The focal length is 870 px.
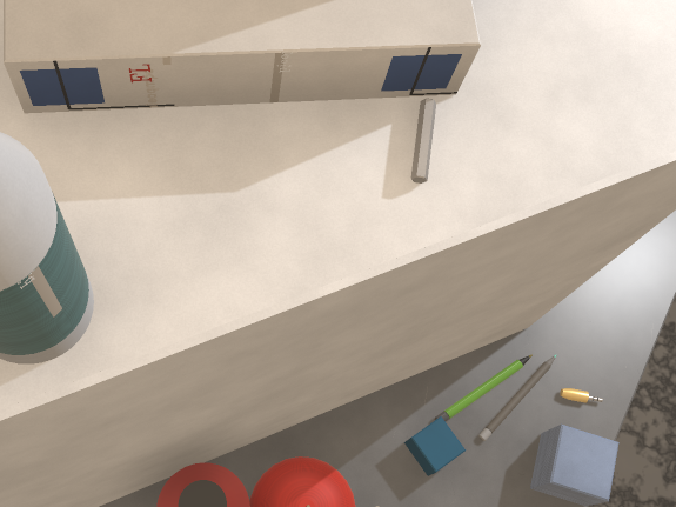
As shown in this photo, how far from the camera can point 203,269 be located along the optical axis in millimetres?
356

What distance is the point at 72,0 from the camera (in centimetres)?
34.6

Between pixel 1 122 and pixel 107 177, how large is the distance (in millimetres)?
52

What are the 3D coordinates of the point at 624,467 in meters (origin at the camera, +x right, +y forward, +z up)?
(0.467, 1.431, -0.349)

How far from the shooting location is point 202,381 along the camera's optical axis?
1.352 feet

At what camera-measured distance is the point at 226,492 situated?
22.03 inches

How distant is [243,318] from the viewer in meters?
0.35

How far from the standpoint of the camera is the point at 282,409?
0.61m

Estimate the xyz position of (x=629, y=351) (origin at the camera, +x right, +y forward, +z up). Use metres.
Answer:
(0.256, 0.774, -0.086)

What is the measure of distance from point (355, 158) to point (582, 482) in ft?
1.34

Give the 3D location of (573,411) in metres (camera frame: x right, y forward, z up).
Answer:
(0.200, 0.748, -0.134)

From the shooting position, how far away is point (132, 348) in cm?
34.1

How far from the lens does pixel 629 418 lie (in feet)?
4.80

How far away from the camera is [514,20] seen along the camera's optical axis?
16.56 inches
